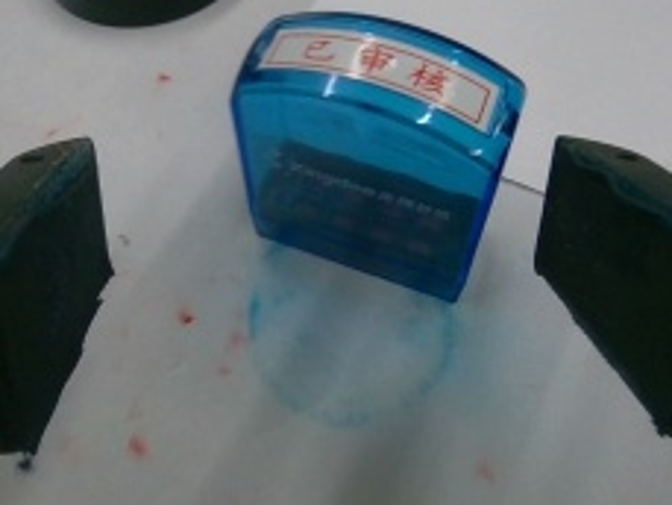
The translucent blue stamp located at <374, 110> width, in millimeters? 46 millimeters
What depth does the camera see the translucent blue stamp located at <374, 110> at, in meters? 0.100 meters
